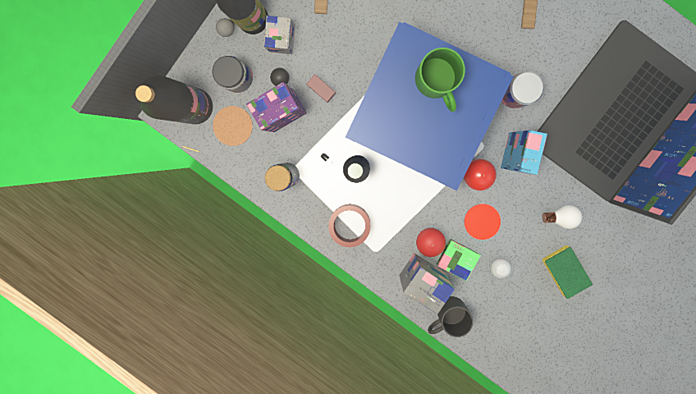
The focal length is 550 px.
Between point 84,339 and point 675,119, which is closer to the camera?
point 84,339

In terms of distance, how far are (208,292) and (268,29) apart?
61.5 cm

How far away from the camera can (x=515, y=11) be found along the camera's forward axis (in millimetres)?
1305

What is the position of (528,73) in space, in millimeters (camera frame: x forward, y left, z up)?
(1209, -393, 269)

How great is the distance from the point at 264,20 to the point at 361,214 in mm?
507

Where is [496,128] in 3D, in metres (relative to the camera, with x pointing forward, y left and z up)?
(1.330, -0.357, 0.164)

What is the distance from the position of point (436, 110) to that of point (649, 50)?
0.566 meters

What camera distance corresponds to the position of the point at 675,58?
4.230 feet

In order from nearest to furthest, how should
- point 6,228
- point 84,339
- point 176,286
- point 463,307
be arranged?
point 84,339, point 6,228, point 176,286, point 463,307

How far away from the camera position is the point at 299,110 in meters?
1.214

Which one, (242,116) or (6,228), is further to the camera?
(242,116)

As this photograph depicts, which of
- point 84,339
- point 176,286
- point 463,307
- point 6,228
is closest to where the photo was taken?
point 84,339

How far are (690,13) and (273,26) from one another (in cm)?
168.0

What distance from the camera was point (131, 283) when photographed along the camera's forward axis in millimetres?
1072

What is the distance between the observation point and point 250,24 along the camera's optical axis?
1.236 metres

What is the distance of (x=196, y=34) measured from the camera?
52.69 inches

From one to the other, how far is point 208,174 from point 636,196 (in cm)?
152.4

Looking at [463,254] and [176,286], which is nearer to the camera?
[176,286]

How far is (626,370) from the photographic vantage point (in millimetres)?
1369

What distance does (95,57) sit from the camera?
7.088 ft

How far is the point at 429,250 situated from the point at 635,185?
494 millimetres

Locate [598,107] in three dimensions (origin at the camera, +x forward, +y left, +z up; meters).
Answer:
(1.305, -0.590, 0.210)

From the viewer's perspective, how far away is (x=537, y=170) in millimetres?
1162
